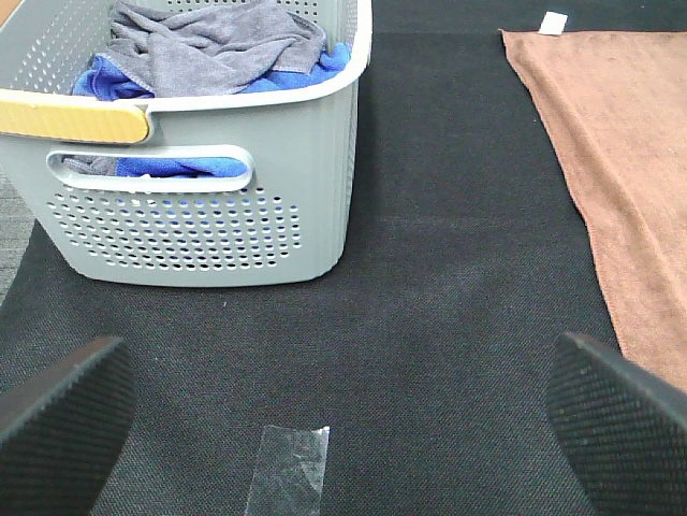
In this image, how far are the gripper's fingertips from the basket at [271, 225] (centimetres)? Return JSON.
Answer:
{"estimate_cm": 25.4}
